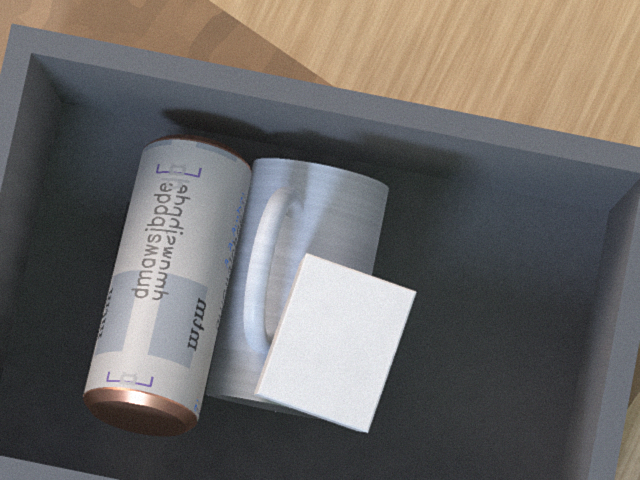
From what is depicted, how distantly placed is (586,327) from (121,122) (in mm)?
252

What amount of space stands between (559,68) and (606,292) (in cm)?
13.4

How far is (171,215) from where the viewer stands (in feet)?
3.291

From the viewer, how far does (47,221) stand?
1.083 m

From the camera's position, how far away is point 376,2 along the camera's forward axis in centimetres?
110.1

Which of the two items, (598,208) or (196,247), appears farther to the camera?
(598,208)

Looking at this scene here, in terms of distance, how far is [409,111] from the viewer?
97.1 centimetres

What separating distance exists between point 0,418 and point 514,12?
0.326 metres

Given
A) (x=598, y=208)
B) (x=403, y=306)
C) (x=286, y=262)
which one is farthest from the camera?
(x=598, y=208)

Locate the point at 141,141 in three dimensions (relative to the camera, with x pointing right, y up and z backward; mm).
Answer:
(-89, 49, -1088)

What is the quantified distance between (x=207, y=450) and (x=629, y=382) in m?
0.225

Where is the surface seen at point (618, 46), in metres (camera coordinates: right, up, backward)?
(0.150, 0.097, -1.098)

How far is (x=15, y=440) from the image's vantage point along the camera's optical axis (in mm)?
1069

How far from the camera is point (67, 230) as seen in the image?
1.082 meters

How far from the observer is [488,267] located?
3.542 feet

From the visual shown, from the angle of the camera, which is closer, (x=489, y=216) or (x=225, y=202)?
(x=225, y=202)

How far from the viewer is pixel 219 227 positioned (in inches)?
39.76
